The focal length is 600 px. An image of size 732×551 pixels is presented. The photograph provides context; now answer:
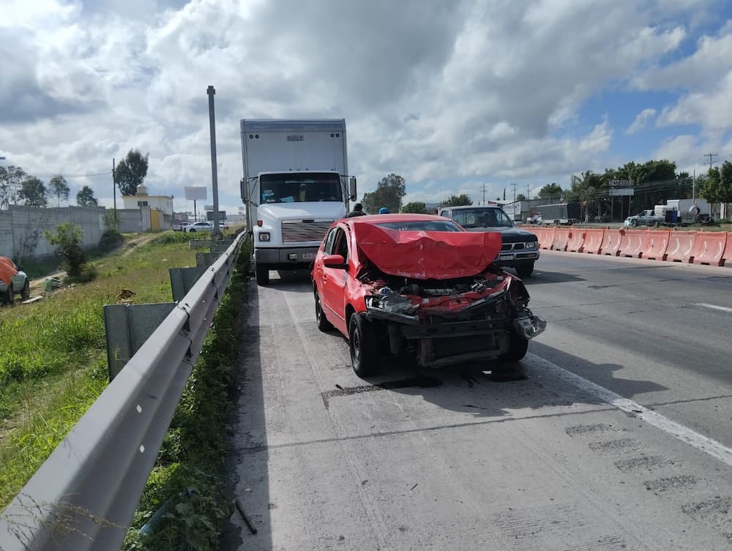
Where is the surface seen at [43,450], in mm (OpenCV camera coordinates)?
(-2180, 1183, 4031)

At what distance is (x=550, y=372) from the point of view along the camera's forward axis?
20.0 ft

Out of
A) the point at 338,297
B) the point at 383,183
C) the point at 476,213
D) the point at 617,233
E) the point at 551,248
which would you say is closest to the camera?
the point at 338,297

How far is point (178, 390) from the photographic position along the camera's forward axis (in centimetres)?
402

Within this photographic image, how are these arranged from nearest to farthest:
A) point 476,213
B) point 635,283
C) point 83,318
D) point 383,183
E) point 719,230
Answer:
point 83,318 < point 635,283 < point 476,213 < point 719,230 < point 383,183

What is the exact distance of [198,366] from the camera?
19.6 ft

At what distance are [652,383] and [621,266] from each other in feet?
40.3

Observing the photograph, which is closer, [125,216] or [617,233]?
[617,233]

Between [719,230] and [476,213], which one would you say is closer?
[476,213]

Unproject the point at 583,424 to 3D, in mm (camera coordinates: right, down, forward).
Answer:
(1711, 1167, 4684)

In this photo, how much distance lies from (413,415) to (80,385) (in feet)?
10.1

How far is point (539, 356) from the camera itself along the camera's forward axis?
22.3 feet

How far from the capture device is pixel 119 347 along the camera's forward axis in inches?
177

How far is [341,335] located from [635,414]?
4.29m

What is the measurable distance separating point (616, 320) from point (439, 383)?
4.27m

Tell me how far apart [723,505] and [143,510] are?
10.6 ft

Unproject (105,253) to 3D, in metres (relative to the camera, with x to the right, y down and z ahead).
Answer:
(-19.00, -1.60, 43.41)

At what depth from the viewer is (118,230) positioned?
2201 inches

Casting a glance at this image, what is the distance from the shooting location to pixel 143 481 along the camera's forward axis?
9.20 ft

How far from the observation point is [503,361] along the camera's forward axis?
6457mm

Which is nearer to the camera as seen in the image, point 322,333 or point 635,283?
point 322,333

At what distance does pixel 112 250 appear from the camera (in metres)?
45.0

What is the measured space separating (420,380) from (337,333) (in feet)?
8.77
